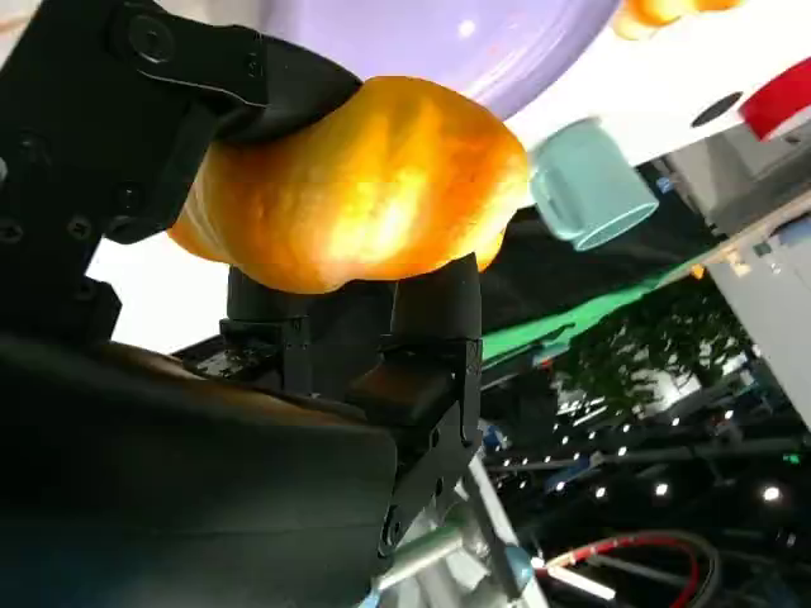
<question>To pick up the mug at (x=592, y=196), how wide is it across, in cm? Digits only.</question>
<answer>8.1</answer>
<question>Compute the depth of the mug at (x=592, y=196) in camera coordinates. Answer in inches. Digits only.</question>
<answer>16.3</answer>
